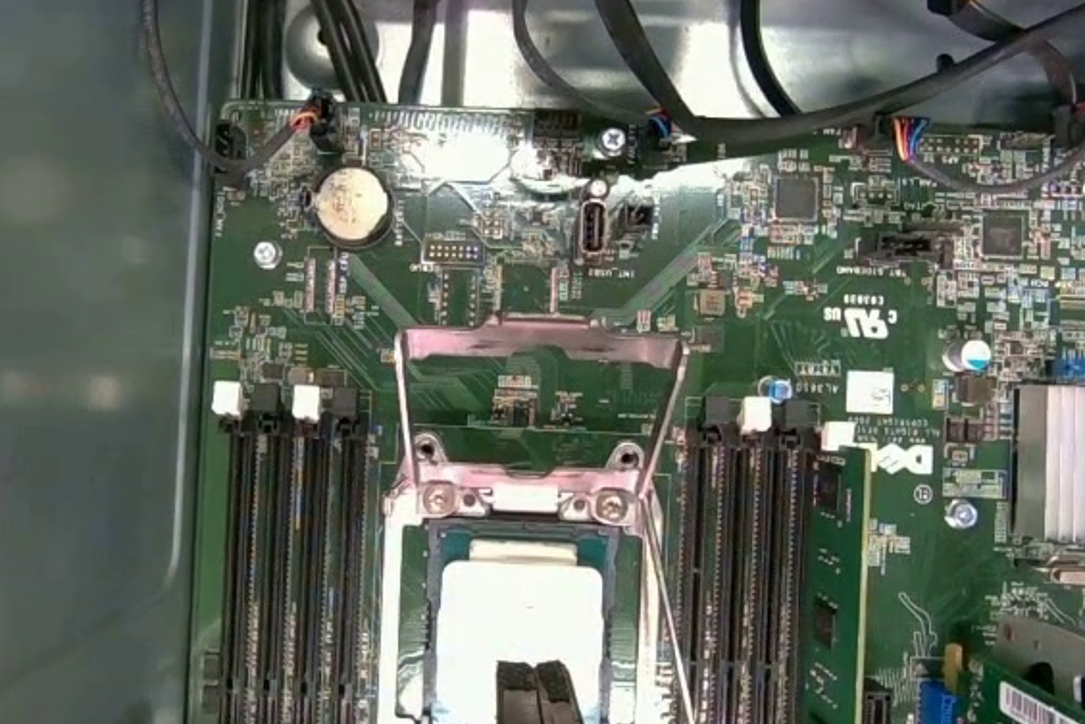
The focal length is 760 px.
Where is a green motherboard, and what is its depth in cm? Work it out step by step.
Location: (830, 497)
Endpoints: (200, 460), (1015, 489)
Apparent span = sqrt((1015 - 200)^2 + (489 - 460)^2) = 816 px
Physical span: about 22.5 cm
Distance = focal length * physical span / apparent span = 760 * 22.5 / 816 = 21.0 cm
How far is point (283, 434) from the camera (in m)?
0.203
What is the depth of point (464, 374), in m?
0.210
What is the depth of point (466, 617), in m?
0.200
